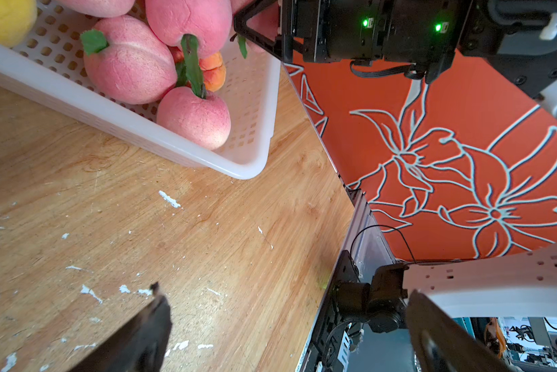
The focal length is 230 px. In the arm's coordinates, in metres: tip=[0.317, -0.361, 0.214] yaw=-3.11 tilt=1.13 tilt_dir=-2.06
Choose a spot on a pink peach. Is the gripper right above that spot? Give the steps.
Pink peach: at (186, 7)
Where the gripper would land: (135, 298)
Offset right in the image ~ -0.047 m (measured in the arm's xy plane; from this camera angle, the point appears right of the landing spot)
Offset up in the image ~ 0.218 m
Image right, in the arm's axes = (cos(yaw), sin(yaw)) = (cos(-3.11), sin(-3.11)) = (-1.000, -0.032)
Image up, in the arm's axes = (-sin(yaw), cos(yaw)) = (0.032, -1.000)
Move = offset right * image right + offset up * image up = -0.047 * (-1.000, -0.032) + 0.218 * (0.032, -1.000) = (0.054, -0.216) m
Target = tip + move = (0.317, -0.361) + (0.054, -0.216) = (0.371, -0.577) m
Distance to move = sqrt(0.054**2 + (-0.216)**2) = 0.223 m
Lined up (within 0.02 m)? 0.223 >= 0.02, so no
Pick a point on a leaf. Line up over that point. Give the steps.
Leaf: at (94, 40)
Where the gripper would land: (135, 298)
Offset right in the image ~ -0.094 m
Offset up in the image ~ 0.176 m
Image right, in the arm's axes = (cos(yaw), sin(yaw)) = (cos(-3.11), sin(-3.11)) = (-1.000, -0.032)
Image up, in the arm's axes = (-sin(yaw), cos(yaw)) = (0.032, -1.000)
Move = offset right * image right + offset up * image up = -0.094 * (-1.000, -0.032) + 0.176 * (0.032, -1.000) = (0.100, -0.173) m
Target = tip + move = (0.317, -0.361) + (0.100, -0.173) = (0.417, -0.534) m
Distance to move = sqrt(0.100**2 + (-0.173)**2) = 0.200 m
Lined up to begin with (within 0.02 m)? 0.200 >= 0.02, so no
